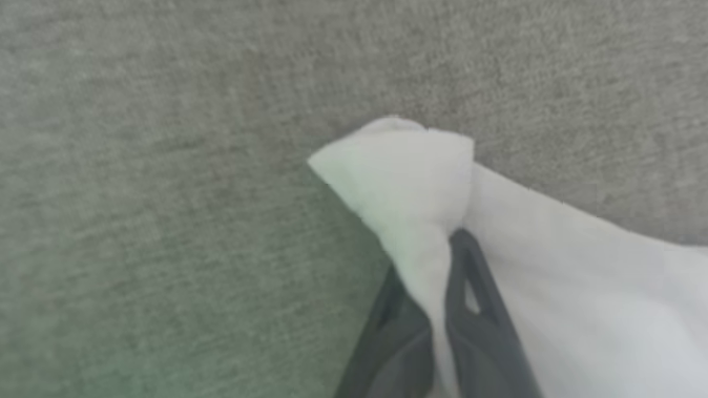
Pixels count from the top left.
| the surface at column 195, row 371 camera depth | 0.10 meters |
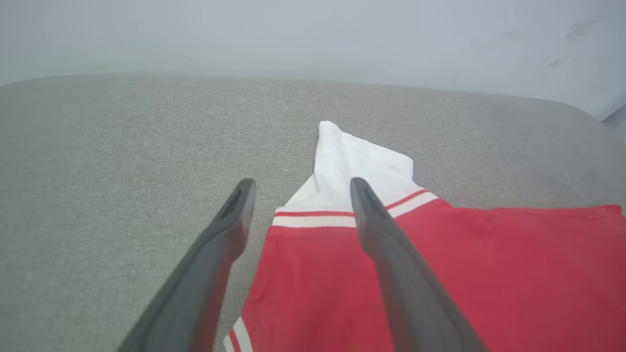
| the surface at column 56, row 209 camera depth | 0.19 meters |
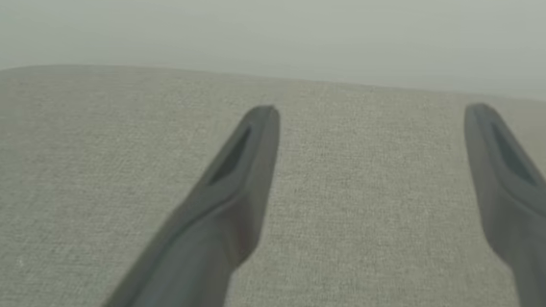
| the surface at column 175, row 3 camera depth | 0.65 meters |
